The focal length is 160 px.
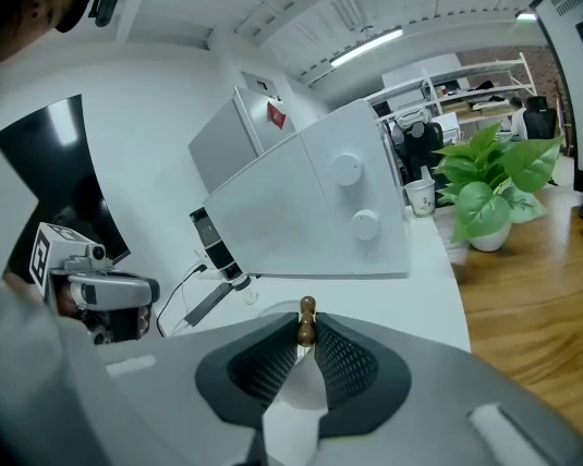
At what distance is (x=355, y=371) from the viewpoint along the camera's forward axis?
0.201 ft

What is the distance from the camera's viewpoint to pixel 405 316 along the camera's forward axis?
6.53 inches

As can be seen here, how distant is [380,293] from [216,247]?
0.471 m

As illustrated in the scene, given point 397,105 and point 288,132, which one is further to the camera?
point 397,105

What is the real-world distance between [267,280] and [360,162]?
0.358m

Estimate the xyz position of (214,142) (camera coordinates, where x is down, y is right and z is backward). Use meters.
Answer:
(-0.523, -0.455, -0.855)

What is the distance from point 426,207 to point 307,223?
293 mm

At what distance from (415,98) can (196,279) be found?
4.590m

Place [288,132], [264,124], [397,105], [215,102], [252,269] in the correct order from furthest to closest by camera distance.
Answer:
[397,105] → [215,102] → [288,132] → [264,124] → [252,269]

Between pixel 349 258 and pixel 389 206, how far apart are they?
0.110 m

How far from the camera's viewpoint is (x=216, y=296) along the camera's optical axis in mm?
448

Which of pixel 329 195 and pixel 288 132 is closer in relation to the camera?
pixel 329 195

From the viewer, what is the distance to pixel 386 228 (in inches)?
7.80

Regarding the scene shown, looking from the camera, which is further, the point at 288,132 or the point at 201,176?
the point at 201,176

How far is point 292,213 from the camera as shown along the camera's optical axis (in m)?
0.280

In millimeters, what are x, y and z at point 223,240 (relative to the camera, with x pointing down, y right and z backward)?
(20, -198, -472)

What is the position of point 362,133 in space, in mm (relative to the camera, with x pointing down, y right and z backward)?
(-116, 79, -163)

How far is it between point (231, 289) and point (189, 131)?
3.938ft

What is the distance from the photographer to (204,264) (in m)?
0.707

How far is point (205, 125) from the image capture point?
0.828 m

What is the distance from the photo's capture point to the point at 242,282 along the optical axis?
1.461 ft

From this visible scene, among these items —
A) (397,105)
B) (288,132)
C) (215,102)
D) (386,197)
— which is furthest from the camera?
(397,105)

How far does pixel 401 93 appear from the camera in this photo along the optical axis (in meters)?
1.996
